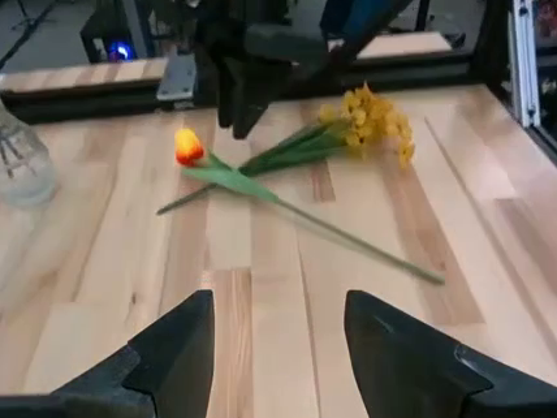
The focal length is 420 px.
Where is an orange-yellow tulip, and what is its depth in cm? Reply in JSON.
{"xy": [191, 147], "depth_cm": 47.3}
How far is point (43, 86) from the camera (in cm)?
68.4
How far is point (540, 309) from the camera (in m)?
0.320
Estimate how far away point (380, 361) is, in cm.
8.4
